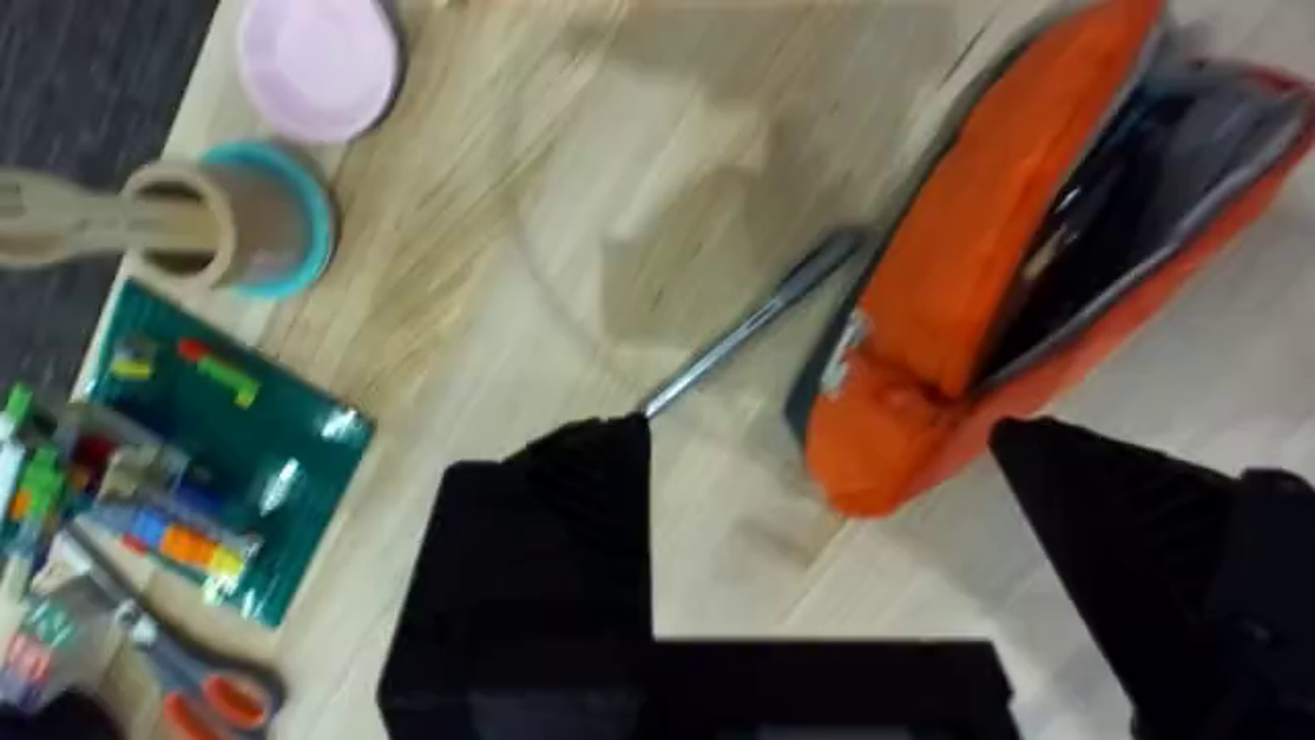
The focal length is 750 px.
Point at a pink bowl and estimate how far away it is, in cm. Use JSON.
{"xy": [319, 50], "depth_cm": 35.8}
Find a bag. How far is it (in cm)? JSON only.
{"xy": [987, 268], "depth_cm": 25.8}
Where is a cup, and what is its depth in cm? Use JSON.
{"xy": [227, 216], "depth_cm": 32.4}
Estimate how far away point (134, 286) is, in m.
0.415
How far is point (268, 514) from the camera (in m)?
0.441
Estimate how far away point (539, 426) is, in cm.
40.3
